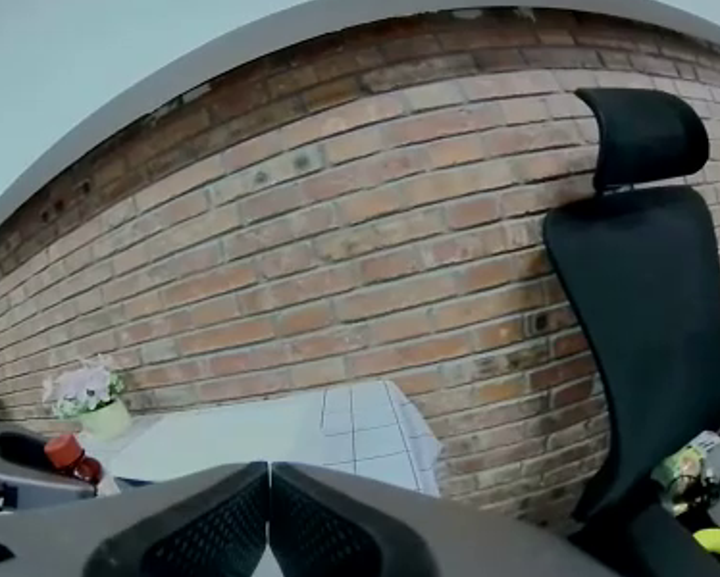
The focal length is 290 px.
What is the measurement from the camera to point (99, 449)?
38.7 centimetres

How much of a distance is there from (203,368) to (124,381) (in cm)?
25.8

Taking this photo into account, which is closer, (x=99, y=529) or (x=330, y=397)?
(x=99, y=529)

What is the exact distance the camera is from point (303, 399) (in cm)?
55.3

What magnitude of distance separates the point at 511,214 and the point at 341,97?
15.35 inches

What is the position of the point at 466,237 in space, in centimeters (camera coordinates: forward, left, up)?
(57.1, -20.3, 9.6)

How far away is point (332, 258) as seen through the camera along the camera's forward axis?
0.56 meters

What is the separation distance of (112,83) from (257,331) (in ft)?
1.93

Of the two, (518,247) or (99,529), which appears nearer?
(99,529)

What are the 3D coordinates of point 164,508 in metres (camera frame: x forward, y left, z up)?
(0.046, 0.043, -0.052)

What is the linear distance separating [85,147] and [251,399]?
714 mm

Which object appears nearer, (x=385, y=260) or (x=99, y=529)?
(x=99, y=529)

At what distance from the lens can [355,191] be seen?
554 millimetres

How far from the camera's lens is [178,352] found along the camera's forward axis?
0.56 meters

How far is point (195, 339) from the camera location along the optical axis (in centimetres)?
55.8

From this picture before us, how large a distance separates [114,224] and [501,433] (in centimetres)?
102.1

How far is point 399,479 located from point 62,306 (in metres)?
0.91

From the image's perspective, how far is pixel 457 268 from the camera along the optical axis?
57.5 centimetres

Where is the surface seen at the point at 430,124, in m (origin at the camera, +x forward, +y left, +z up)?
(0.551, -0.146, 0.312)

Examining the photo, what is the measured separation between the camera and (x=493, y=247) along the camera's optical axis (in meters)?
0.57

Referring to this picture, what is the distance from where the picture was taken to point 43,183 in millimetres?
449
